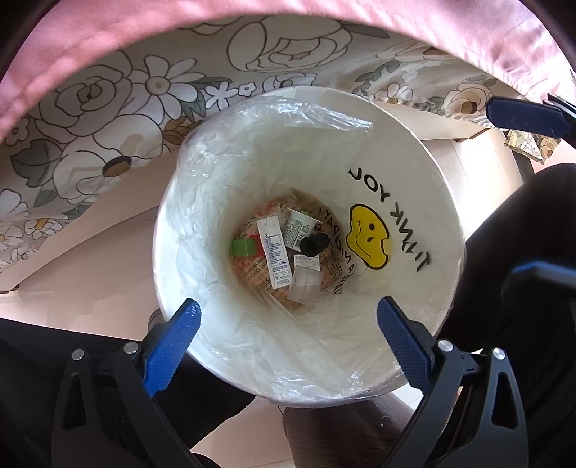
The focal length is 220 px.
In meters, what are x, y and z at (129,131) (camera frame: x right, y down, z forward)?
(-0.104, -0.069, 0.100)

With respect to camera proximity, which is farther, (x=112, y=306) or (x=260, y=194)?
(x=112, y=306)

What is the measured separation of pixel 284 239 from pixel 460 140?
29.44 inches

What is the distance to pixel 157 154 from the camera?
0.455 feet

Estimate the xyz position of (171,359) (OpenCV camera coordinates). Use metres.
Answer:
(-0.052, 0.052, 0.075)

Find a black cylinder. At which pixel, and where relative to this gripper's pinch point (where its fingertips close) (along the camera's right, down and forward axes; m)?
(313,244), offset (0.040, -0.026, 0.249)

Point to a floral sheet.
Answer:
(108, 126)

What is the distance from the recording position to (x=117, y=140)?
0.319ft

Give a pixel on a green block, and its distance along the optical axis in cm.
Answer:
(243, 247), 37.2 cm

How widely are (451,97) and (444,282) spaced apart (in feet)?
0.673

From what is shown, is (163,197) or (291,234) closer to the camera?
(163,197)

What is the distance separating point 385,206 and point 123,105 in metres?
0.281

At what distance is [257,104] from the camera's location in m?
0.115

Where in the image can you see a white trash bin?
(425, 173)

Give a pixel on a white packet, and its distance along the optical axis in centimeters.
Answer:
[274,257], 36.8 centimeters

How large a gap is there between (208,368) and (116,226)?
450 millimetres

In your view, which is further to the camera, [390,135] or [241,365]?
[390,135]

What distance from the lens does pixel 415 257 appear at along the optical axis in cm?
21.4

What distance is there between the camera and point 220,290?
0.231 meters

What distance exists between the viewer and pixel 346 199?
32.3 cm

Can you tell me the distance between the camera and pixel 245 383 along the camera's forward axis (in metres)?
0.122

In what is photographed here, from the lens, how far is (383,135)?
0.587 feet
